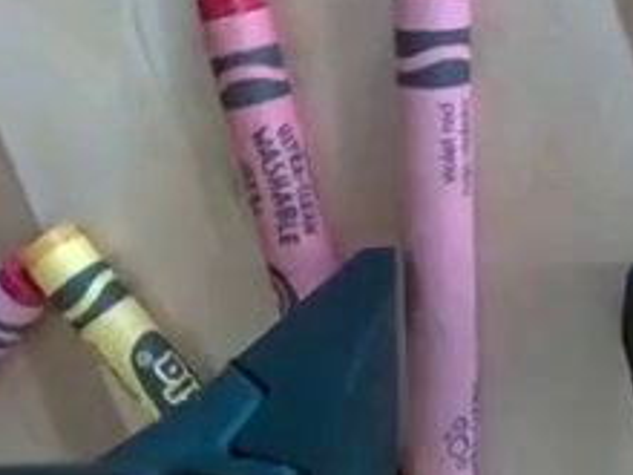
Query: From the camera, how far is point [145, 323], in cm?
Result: 12.9 centimetres
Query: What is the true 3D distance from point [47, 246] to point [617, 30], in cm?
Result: 7.8 centimetres
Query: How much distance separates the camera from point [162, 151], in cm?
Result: 12.2 centimetres
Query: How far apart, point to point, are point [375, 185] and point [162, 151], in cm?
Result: 2.9 centimetres
